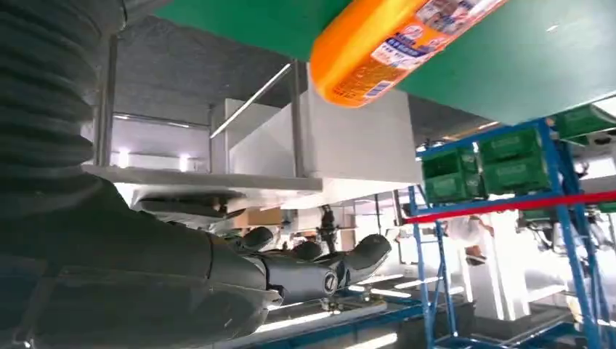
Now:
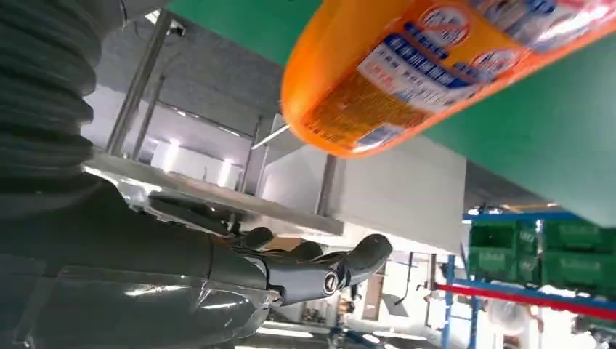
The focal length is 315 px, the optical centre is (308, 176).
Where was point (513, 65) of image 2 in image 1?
[443, 42]
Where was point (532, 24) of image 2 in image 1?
[448, 26]
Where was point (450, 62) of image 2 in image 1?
[416, 46]
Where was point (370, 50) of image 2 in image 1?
[378, 46]
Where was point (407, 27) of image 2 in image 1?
[397, 34]
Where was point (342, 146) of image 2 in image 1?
[356, 99]
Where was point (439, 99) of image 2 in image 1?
[411, 62]
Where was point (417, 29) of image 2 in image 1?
[401, 34]
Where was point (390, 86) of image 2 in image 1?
[388, 61]
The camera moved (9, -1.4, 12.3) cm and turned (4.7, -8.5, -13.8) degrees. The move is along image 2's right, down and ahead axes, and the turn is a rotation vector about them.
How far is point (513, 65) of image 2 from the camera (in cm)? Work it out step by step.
In image 1: (443, 42)
Lens distortion: small
Corrected for the turn = (443, 42) rotated by (-4.7, 8.5, 13.8) degrees = (525, 105)
Shift in y = 105 − 65 = 40 px
Pixels from centre = 105 − 176 = -71 px
Depth = (focal length × move down − pixels from centre × move ahead) / shift = (315 × (-1.4) − (-71) × 12.3) / 40 = (-441 − (-873.3)) / 40 = 432.3 / 40 = 10.8 cm
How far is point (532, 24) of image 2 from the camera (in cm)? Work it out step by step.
In image 1: (448, 26)
Lens distortion: small
Corrected for the turn = (448, 26) rotated by (-4.7, 8.5, 13.8) degrees = (534, 90)
Shift in y = 90 − 24 = 66 px
Pixels from centre = 90 − 176 = -86 px
Depth = (focal length × move down − pixels from centre × move ahead) / shift = (315 × (-1.4) − (-86) × 12.3) / 66 = (-441 − (-1057.8)) / 66 = 616.8 / 66 = 9.3 cm
